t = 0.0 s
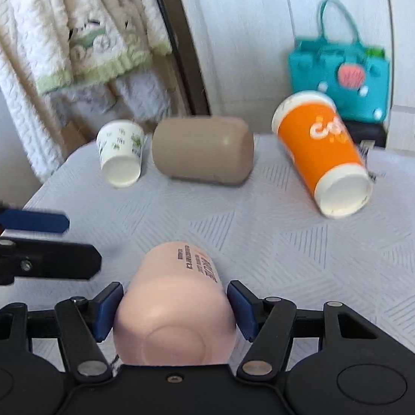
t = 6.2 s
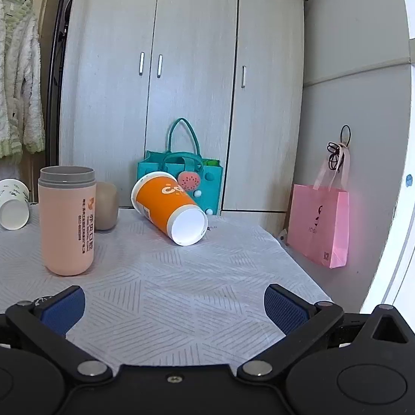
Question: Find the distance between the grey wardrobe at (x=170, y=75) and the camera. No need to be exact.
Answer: 1007 millimetres or so.

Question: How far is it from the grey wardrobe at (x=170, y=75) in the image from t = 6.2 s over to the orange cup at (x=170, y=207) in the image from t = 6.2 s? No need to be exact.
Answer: They're about 832 millimetres apart.

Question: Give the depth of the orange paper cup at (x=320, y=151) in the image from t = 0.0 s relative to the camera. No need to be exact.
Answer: Approximately 237 millimetres.

